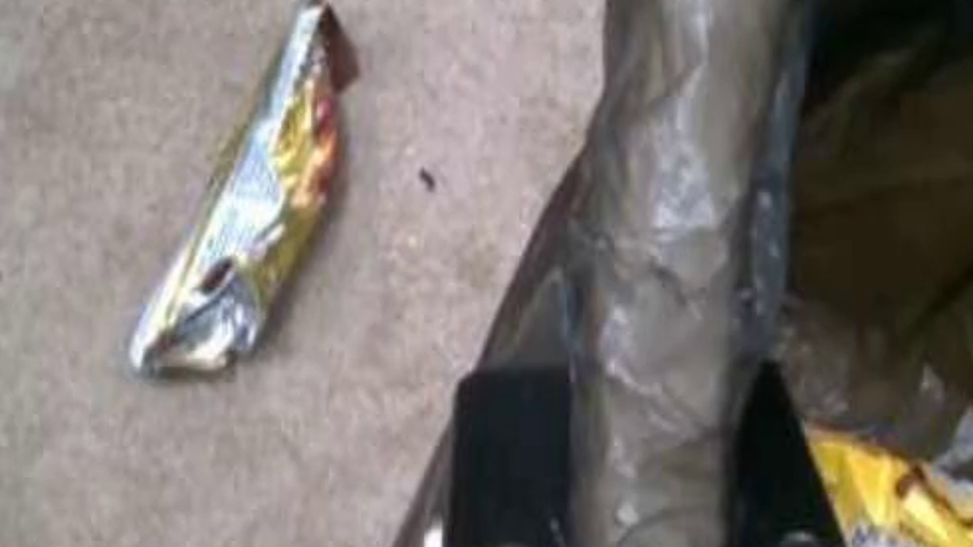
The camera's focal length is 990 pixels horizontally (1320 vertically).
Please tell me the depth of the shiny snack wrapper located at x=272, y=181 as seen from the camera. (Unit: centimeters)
49.0
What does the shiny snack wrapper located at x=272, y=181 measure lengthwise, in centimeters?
18.5
